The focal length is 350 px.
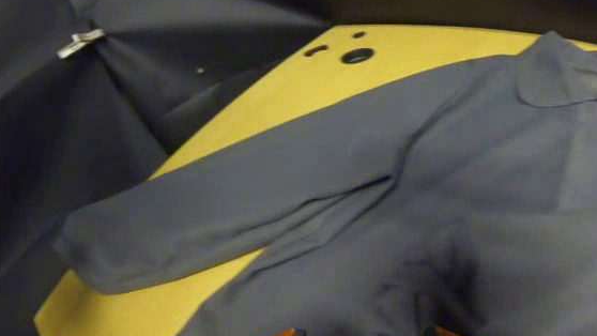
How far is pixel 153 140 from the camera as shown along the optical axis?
75.3cm

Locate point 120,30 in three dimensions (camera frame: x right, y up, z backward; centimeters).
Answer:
(-34.7, 29.6, -54.0)

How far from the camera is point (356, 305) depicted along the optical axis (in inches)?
8.45

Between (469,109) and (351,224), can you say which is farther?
(469,109)

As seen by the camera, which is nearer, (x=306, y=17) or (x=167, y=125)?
(x=306, y=17)

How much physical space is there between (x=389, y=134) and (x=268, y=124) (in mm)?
175

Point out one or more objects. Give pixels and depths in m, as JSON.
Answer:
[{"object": "grey collared shirt", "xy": [588, 170], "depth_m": 0.206}]

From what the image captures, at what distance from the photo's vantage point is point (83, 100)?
644 millimetres

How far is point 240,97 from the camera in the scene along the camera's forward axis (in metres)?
0.544

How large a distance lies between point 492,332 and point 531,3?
0.436 meters

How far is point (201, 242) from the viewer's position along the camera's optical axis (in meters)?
0.305

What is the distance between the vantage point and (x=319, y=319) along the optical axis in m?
0.216

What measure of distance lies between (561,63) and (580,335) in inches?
13.75

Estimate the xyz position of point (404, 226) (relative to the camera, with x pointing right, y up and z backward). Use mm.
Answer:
(82, -51, -251)

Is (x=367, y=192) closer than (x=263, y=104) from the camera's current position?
Yes

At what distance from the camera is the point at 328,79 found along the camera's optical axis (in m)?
0.465

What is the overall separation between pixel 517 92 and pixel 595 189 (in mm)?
170

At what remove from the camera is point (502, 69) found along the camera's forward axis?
0.340m
